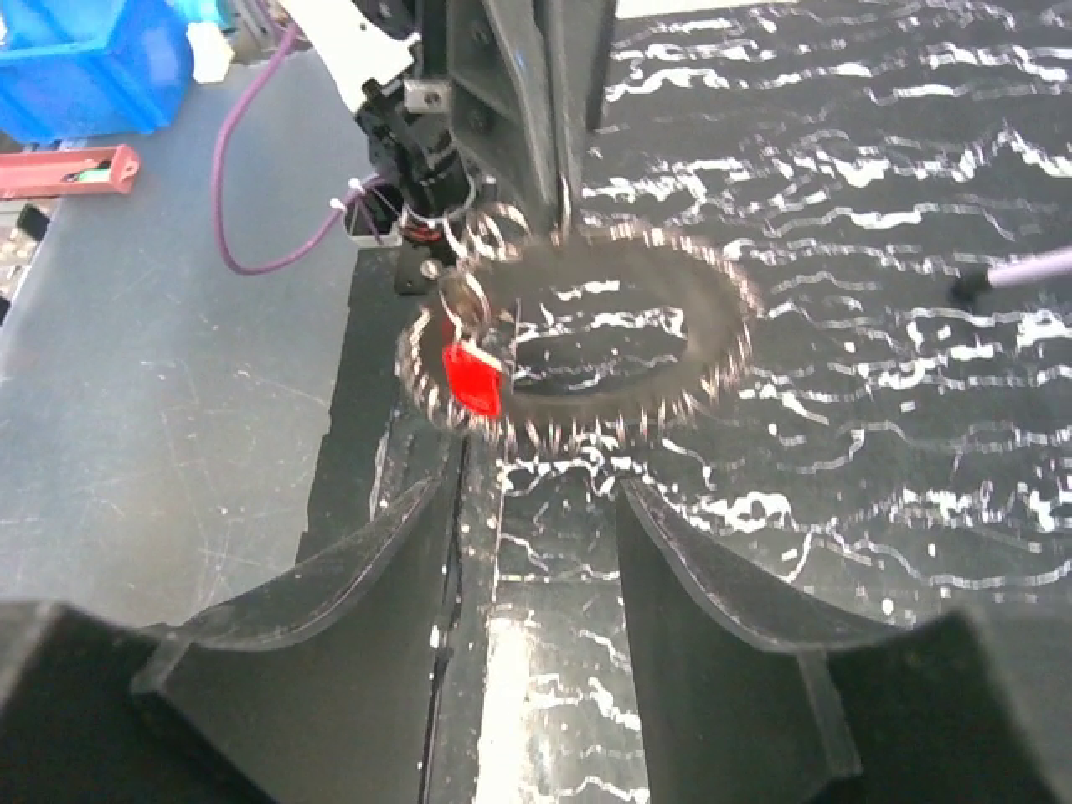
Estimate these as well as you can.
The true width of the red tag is 2cm.
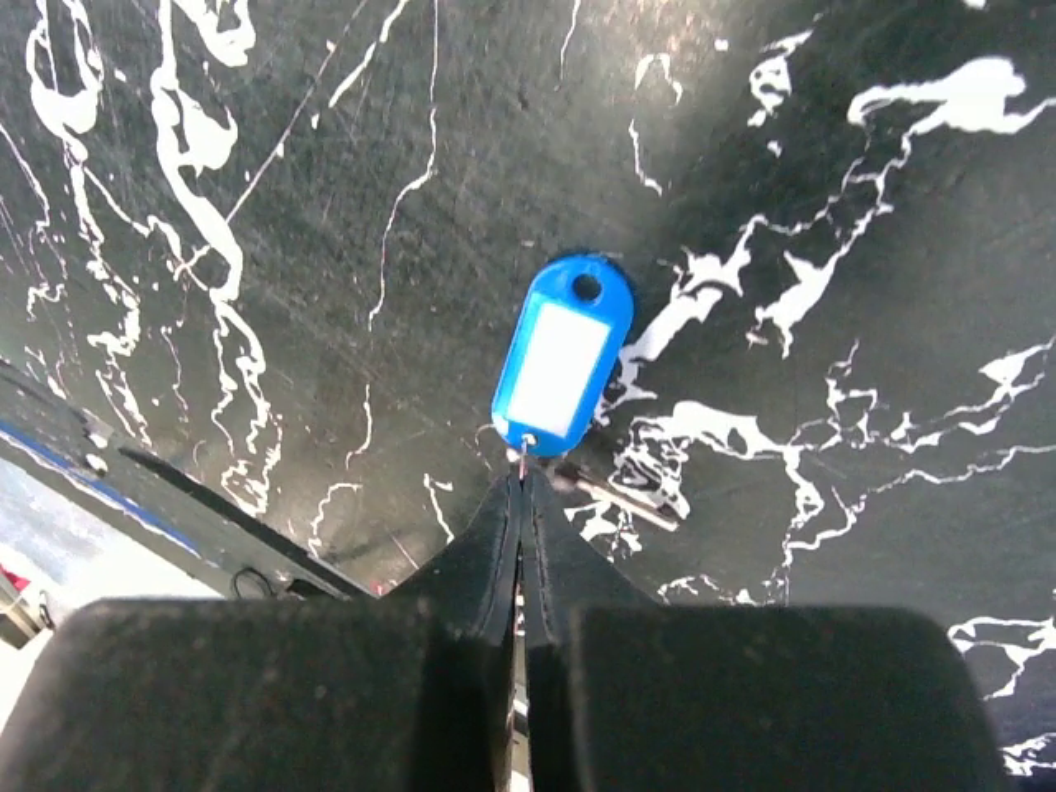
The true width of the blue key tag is 2cm.
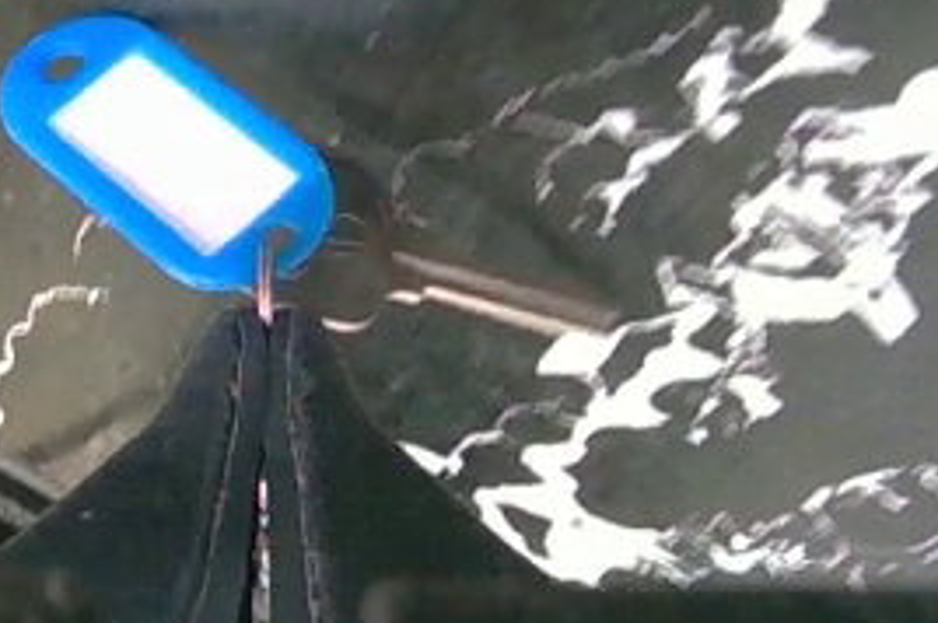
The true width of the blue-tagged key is 2cm.
